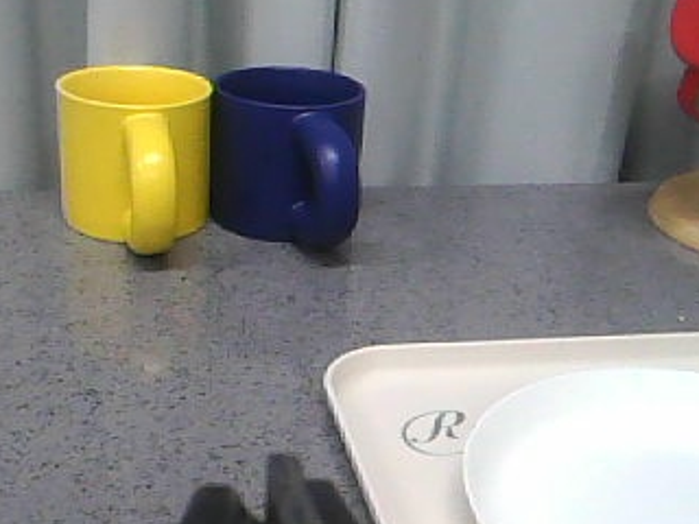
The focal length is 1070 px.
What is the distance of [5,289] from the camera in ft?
1.781

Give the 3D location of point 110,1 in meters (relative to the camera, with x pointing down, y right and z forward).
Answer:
(-0.156, -0.143, 0.639)

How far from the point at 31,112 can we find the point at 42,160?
32 millimetres

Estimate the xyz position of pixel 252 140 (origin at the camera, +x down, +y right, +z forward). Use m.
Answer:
(-0.068, -0.055, 0.604)

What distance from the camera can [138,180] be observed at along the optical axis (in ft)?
1.810

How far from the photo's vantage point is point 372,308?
55.5 centimetres

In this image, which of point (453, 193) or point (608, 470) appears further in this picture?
point (453, 193)

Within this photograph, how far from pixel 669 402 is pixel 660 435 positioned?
16mm

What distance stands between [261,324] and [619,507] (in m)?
0.198

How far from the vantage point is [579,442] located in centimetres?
44.4

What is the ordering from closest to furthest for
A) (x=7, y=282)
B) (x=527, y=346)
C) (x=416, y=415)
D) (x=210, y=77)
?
(x=416, y=415)
(x=527, y=346)
(x=7, y=282)
(x=210, y=77)

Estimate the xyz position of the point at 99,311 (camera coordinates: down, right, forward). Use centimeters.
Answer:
(2.4, -12.5, 52.8)

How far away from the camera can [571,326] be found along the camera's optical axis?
21.78 inches

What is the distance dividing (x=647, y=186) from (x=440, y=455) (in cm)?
39.0

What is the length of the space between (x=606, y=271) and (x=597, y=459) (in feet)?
0.670

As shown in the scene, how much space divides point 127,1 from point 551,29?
0.267 meters

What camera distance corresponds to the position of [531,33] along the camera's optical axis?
2.311 ft

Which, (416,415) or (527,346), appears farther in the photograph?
(527,346)

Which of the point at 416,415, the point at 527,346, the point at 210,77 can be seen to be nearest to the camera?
the point at 416,415

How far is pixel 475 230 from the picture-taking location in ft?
2.178

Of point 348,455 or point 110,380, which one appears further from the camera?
point 110,380

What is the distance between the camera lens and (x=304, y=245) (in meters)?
0.623

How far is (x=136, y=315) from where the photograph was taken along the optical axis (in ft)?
1.727
